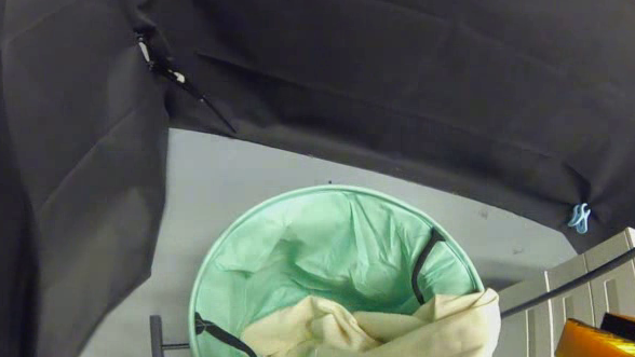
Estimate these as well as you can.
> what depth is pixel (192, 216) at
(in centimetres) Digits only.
87.0
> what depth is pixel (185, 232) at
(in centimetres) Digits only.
83.9
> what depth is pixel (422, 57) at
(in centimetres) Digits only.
73.0
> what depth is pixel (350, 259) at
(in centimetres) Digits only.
55.9
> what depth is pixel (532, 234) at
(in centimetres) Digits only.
112.5
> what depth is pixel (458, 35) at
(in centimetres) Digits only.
65.4
